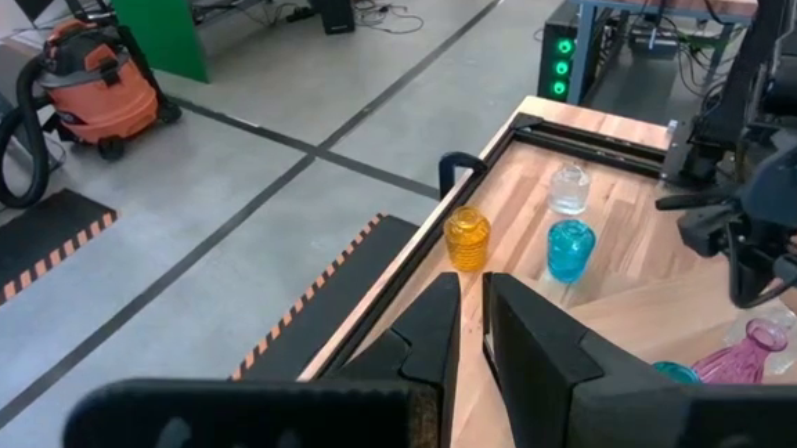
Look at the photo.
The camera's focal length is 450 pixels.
Give the true size of the yellow vase along its longest axis. I need it in m.
=> Maybe 0.11 metres.
I'm curious how wide the yellow vase is. I need it in m.
=> 0.07 metres
Camera-to-orange shop vacuum range? I need it in m.
=> It's about 2.36 metres away.
How far is the yellow vase from me, looking through this camera? I need it in m.
=> Roughly 0.68 metres.
